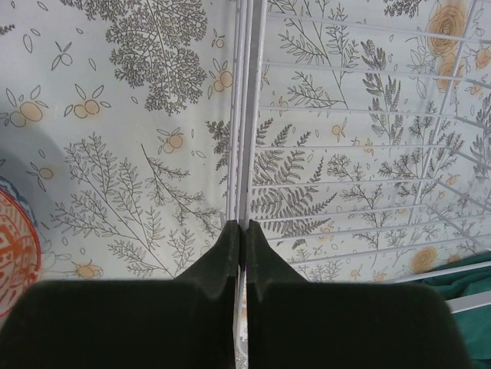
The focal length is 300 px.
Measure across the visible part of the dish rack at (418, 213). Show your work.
Physical size ≈ 23.5 cm
Edge pixels: (358, 22), (358, 257)
Size in pixels = 257 - 22 = 235 px
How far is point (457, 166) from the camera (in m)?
0.330
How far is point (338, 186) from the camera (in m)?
0.293
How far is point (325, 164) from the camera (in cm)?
27.9
